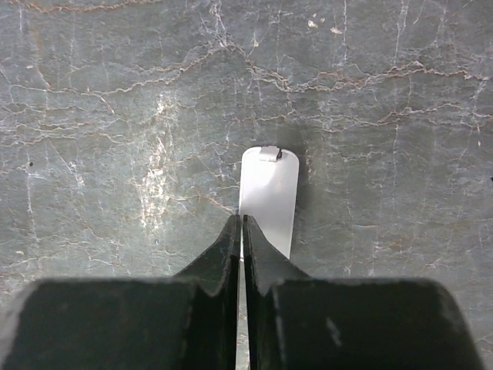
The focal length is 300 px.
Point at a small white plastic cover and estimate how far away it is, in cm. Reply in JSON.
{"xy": [269, 167], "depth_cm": 14.4}
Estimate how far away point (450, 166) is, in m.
0.139
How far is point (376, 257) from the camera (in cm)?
15.4
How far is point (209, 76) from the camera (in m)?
0.137
